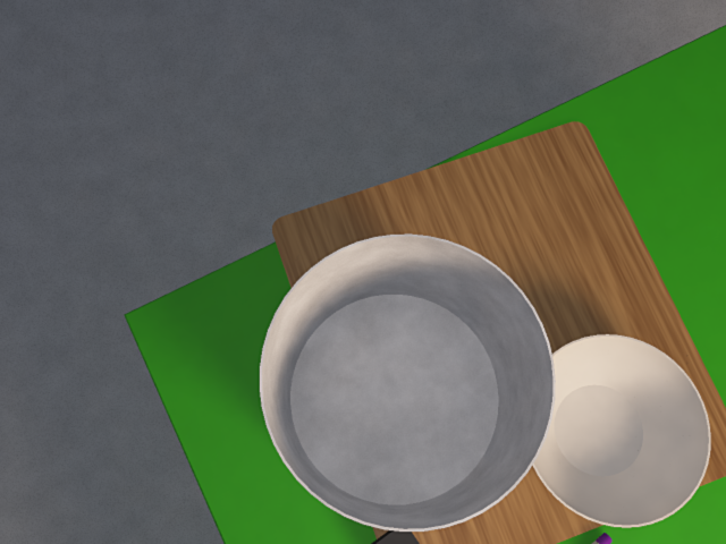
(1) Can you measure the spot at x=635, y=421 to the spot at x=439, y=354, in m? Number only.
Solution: 0.209
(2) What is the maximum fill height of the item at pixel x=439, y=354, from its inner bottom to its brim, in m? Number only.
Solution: 0.169
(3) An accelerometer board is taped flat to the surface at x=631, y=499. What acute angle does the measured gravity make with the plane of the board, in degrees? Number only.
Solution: 44
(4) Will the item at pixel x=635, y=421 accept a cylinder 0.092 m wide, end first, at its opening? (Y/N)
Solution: Y.
